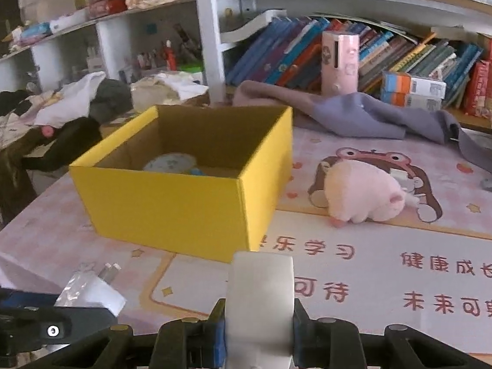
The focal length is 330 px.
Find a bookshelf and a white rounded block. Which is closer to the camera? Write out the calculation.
Bookshelf: pixel (398, 58), depth ~ 63.8 cm
White rounded block: pixel (260, 313), depth ~ 11.3 cm
Compare the depths: 11.3 < 63.8
Closer to the camera: white rounded block
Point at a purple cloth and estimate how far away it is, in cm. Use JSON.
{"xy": [363, 113], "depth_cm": 60.0}
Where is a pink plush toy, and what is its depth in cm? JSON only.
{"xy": [363, 195], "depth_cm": 38.7}
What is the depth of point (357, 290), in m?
0.337
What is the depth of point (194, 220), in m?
0.348
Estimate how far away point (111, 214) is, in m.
0.390
